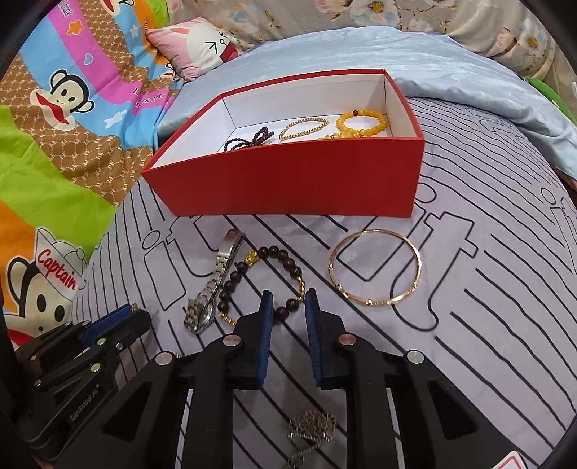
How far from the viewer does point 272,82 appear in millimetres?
237

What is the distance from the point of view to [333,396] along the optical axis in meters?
0.100

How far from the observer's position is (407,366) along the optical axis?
6.1 centimetres

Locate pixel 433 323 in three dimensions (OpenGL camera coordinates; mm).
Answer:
(85, -48, -106)

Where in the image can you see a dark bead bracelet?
(267, 281)

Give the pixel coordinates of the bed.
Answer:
(487, 274)

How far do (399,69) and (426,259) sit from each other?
1.095 feet

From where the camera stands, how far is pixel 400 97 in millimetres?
139

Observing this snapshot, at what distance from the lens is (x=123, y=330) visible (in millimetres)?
113

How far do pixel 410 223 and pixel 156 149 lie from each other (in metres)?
0.472

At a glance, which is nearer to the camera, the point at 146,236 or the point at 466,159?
the point at 466,159

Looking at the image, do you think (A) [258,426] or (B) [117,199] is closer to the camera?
(A) [258,426]

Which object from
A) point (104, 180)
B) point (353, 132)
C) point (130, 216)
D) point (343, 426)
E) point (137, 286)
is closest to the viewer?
point (343, 426)

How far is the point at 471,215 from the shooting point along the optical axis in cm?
13.2

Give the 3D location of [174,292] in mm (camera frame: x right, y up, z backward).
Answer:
(-96, -41, -166)

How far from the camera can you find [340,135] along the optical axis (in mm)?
217

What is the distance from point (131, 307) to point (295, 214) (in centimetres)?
15.9

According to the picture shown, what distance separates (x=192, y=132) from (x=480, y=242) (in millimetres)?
308

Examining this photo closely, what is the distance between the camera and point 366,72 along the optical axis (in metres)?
0.197

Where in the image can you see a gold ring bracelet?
(375, 269)
